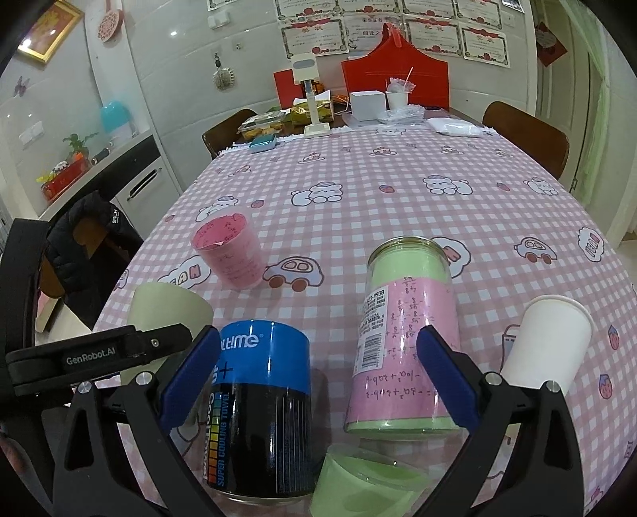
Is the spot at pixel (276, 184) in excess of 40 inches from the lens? nope
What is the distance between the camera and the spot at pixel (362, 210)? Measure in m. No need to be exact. Roughly 0.32 meters from the viewpoint.
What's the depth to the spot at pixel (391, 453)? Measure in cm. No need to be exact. 12 centimeters, roughly.
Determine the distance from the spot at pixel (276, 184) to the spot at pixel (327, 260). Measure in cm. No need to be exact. That's roughly 22 centimeters.
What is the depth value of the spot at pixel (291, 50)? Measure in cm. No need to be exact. Around 79 centimeters.
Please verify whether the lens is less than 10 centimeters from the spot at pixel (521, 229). nope
